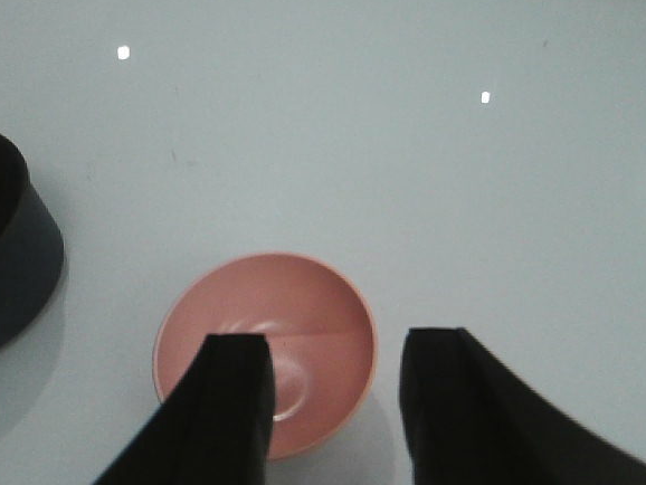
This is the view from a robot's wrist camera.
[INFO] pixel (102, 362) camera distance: 39.6 cm.
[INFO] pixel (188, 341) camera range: 36.1 cm.
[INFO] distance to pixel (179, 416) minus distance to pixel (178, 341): -27.0 cm.
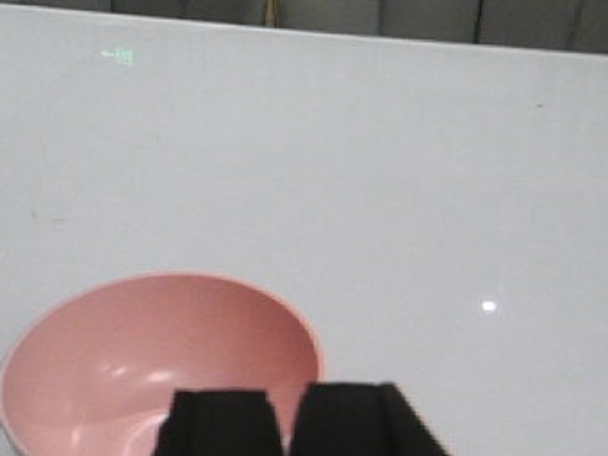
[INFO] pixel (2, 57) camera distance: 81.0 cm.
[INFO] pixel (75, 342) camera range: 39.9 cm.
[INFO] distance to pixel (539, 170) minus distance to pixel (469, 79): -13.9 cm.
